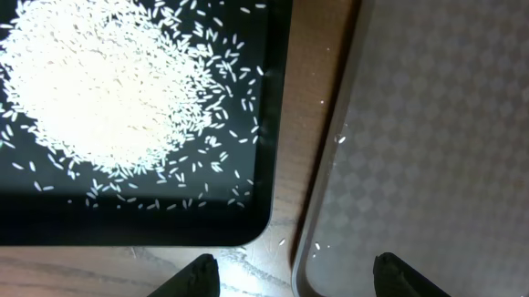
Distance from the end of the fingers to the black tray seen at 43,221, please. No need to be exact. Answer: 20 cm, roughly.
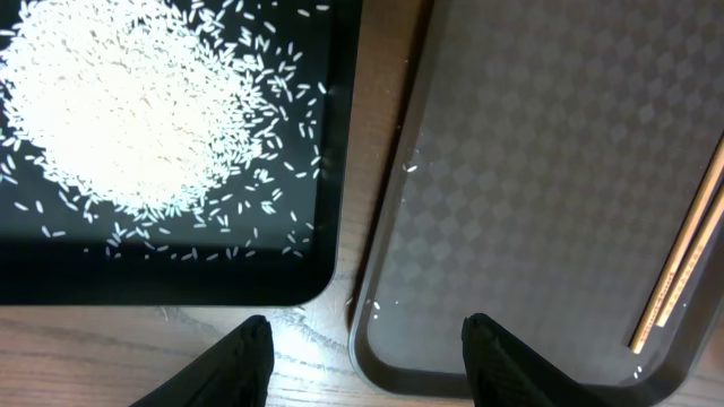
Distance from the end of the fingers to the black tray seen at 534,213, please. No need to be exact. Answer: 20 cm, roughly.
